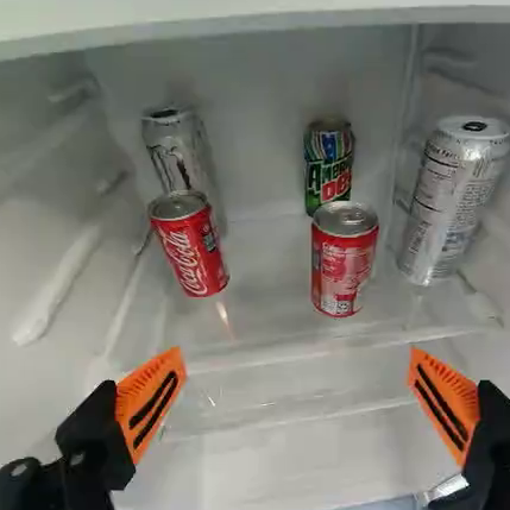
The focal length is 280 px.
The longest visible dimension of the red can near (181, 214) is 11 cm.
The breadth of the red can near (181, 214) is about 5 cm.
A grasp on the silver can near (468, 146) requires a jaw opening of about 6 cm.
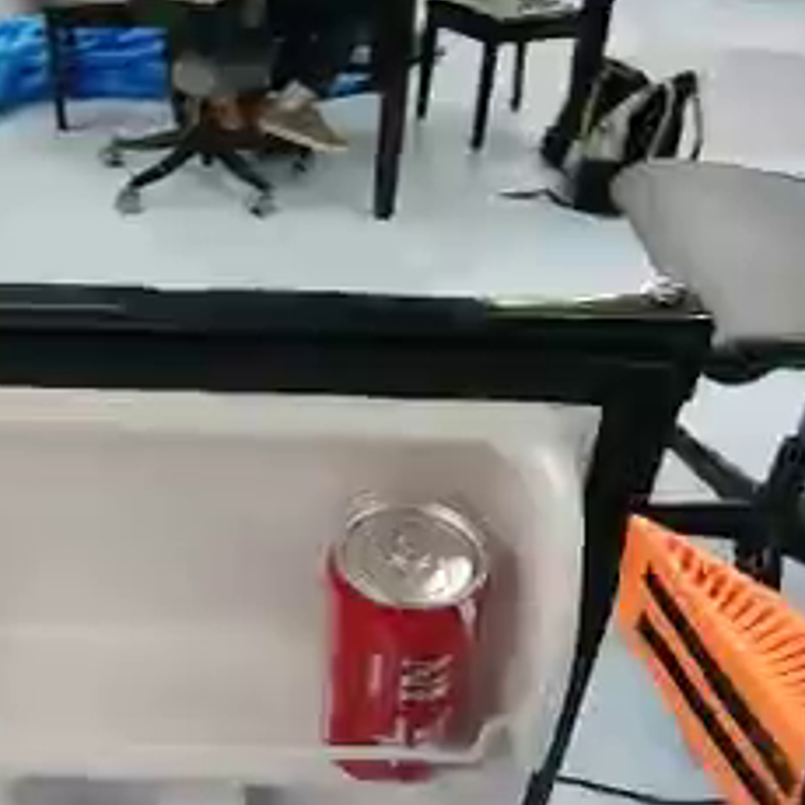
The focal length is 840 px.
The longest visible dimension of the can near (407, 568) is 9 cm.
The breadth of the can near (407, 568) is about 5 cm.
